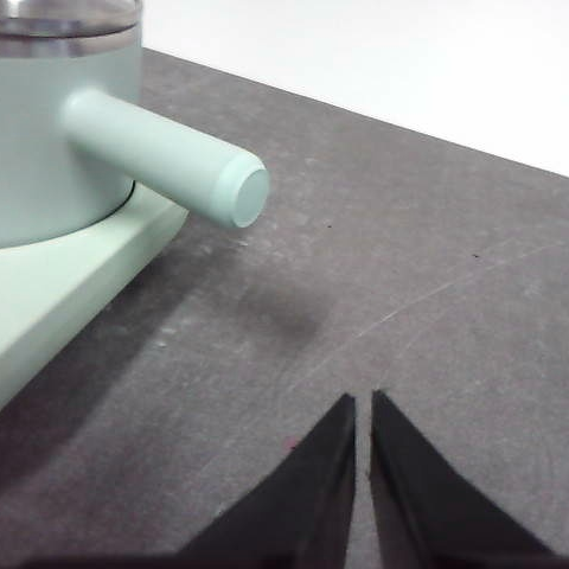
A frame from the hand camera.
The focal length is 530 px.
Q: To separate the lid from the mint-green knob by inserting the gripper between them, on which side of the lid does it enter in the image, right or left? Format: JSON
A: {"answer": "right"}
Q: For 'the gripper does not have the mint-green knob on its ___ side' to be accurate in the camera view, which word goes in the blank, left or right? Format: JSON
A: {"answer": "right"}
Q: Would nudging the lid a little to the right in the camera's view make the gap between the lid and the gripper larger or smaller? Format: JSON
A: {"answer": "smaller"}
